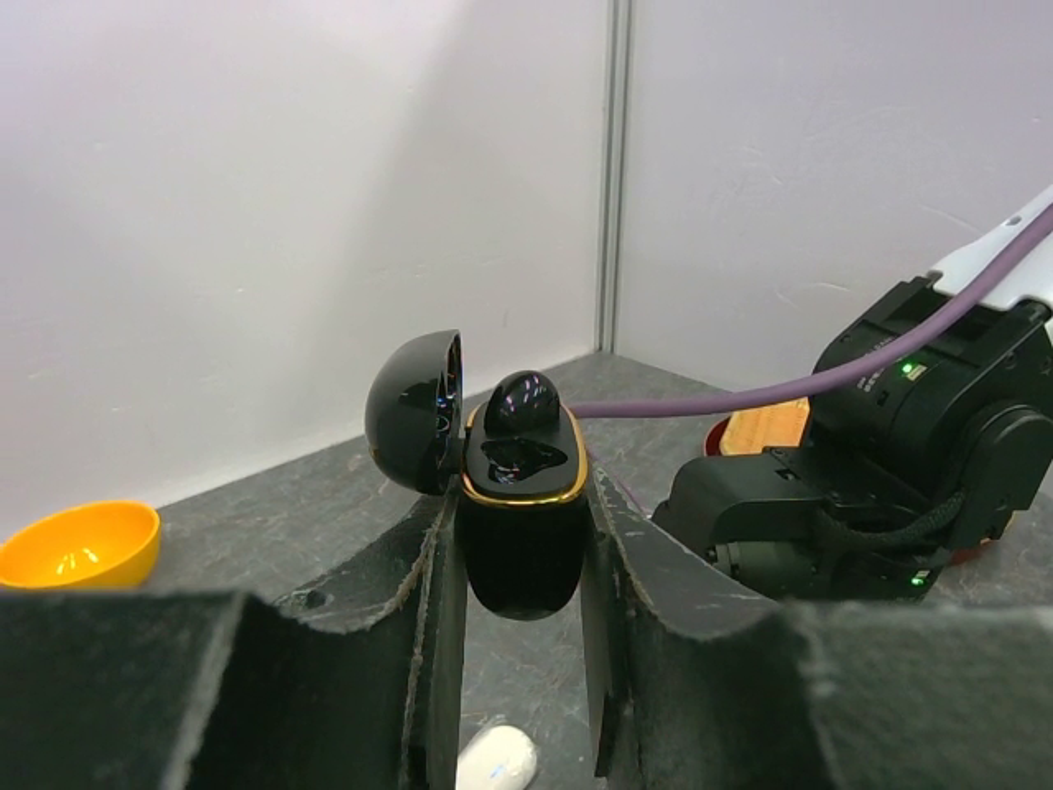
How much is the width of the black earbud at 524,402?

15 millimetres

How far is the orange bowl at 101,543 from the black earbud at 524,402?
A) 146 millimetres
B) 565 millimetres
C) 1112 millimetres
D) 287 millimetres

B) 565 millimetres

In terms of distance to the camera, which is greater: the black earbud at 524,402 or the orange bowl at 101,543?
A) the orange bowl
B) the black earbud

A) the orange bowl

